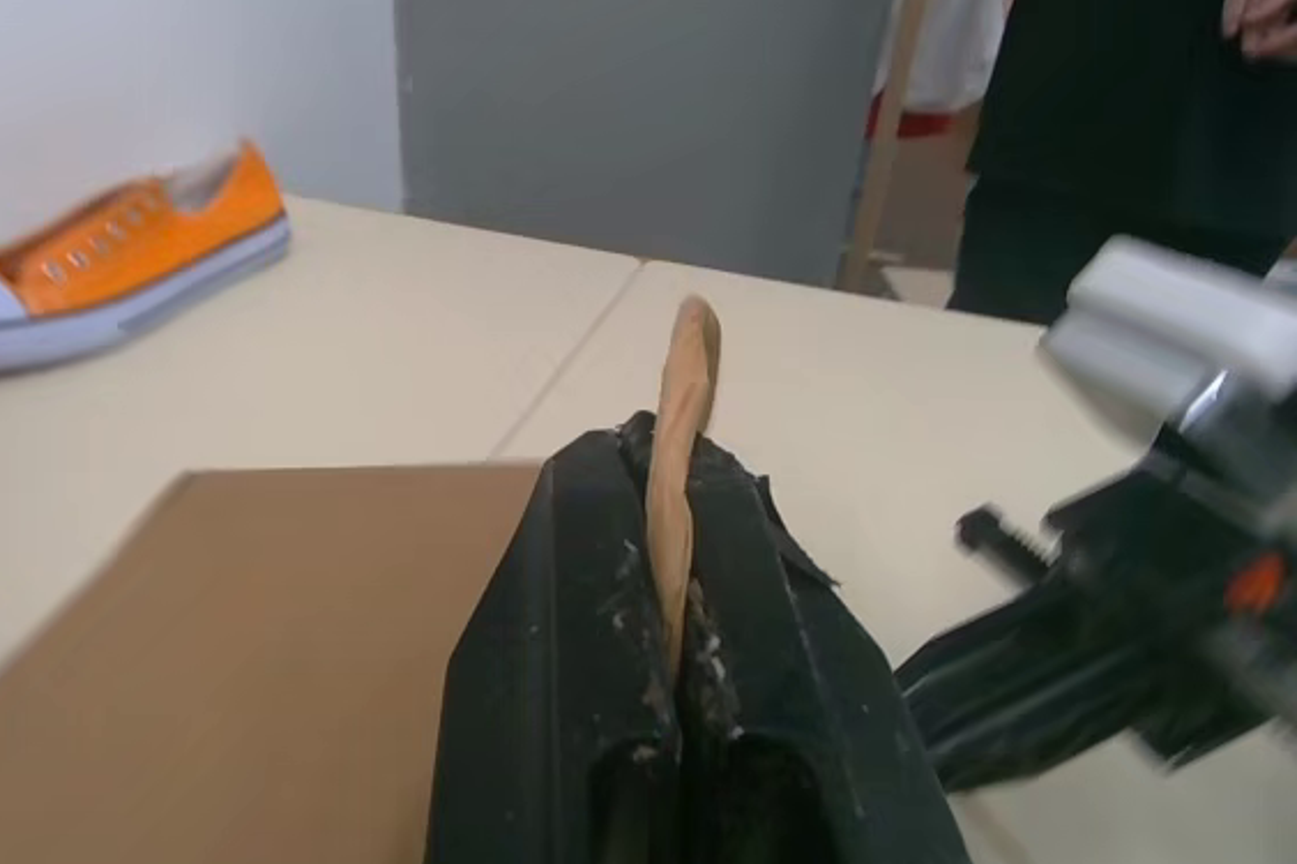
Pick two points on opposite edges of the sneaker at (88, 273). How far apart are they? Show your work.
True span: about 8.0 cm
Opposite edges: (62, 219), (121, 339)
Span in the image = sqrt((121 - 62)^2 + (339 - 219)^2) = 134 px
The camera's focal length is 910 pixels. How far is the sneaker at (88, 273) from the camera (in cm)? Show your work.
Distance from the camera = focal length * true span / span in the image = 910 * 8.0 / 134 = 54.3 cm
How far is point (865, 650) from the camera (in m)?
0.062
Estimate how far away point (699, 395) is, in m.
0.085
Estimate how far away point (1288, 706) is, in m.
0.162
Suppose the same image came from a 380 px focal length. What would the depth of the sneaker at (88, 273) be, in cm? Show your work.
Distance from the camera = focal length * true span / span in the image = 380 * 8.0 / 134 = 22.7 cm
